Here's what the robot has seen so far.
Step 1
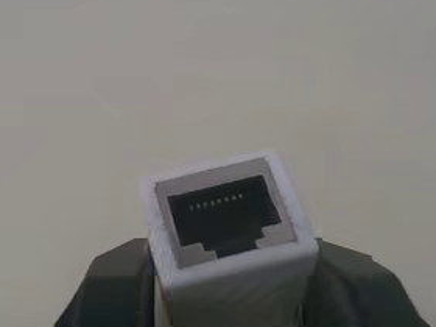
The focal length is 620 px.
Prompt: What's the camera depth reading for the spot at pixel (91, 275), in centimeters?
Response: 7.9 cm.

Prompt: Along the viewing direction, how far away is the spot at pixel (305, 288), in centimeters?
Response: 8.7 cm.

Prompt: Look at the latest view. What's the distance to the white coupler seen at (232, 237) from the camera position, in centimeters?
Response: 8.2 cm.

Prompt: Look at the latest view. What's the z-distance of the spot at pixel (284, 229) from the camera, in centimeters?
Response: 8.2 cm.

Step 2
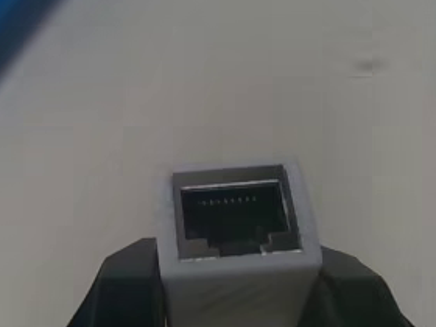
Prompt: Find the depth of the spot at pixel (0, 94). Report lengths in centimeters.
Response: 17.5 cm.

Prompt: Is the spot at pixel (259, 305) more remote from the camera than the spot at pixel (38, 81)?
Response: No.

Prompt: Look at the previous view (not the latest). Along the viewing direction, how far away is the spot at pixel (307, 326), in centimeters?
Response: 8.8 cm.

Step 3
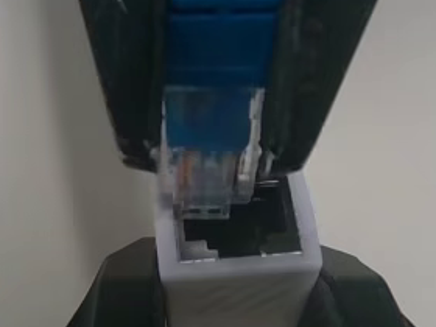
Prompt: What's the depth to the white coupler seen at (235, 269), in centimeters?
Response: 7.5 cm.

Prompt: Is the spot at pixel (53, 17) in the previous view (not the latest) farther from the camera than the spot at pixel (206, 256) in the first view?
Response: Yes.

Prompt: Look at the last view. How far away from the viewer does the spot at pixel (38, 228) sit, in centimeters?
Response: 10.8 cm.

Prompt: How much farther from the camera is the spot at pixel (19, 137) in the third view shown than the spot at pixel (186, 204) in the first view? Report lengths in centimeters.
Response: 3.2 cm.

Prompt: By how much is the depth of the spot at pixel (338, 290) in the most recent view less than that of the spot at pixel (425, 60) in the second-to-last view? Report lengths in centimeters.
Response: 9.8 cm.

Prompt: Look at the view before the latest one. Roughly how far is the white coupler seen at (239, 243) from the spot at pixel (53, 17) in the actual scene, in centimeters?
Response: 13.3 cm.

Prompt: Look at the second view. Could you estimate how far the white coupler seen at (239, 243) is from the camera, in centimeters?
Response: 8.2 cm.

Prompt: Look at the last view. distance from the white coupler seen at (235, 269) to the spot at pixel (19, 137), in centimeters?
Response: 6.0 cm.

